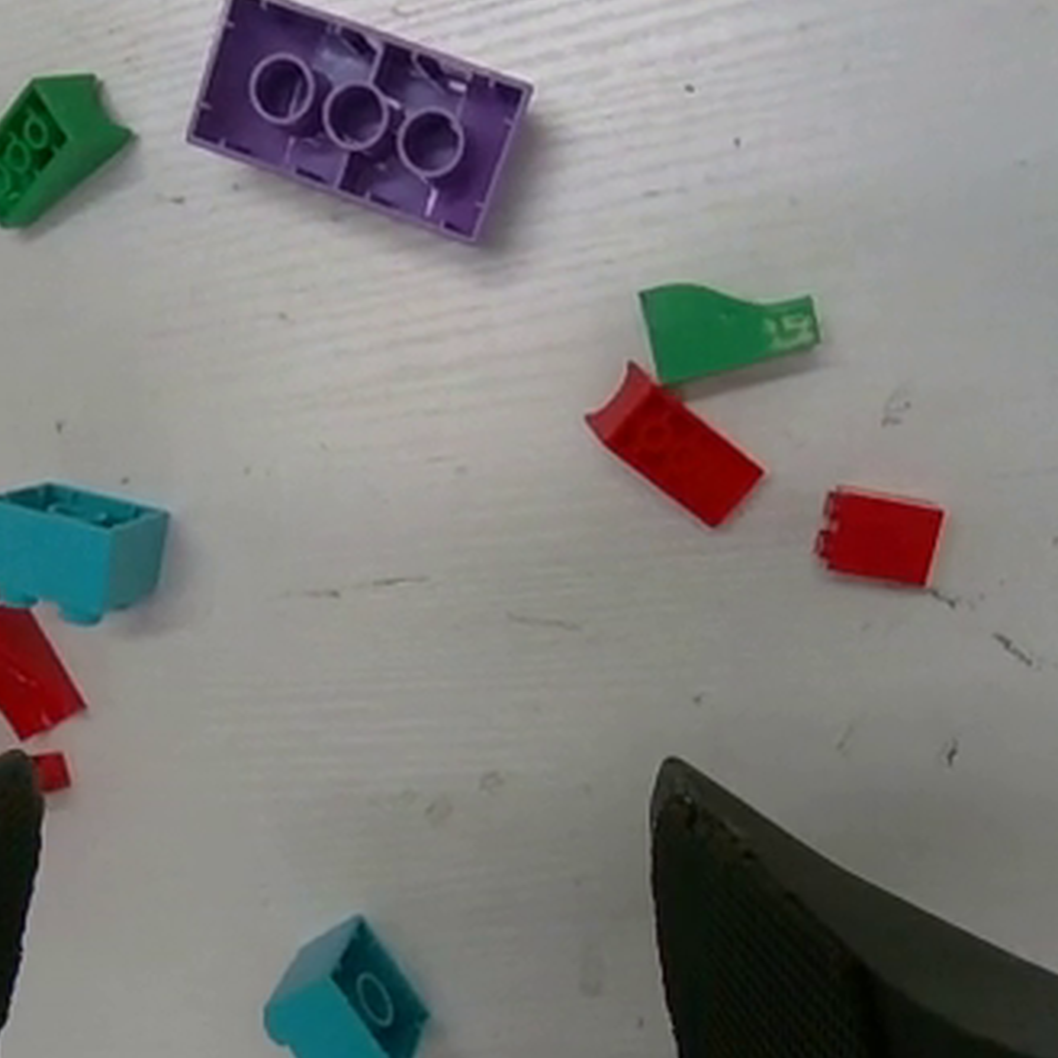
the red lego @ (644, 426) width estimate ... 1.5 centimetres
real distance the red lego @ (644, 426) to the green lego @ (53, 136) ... 14.0 centimetres
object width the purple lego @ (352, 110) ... 3.0 centimetres
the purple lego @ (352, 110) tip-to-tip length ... 6.3 centimetres
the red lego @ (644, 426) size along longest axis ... 3.4 centimetres
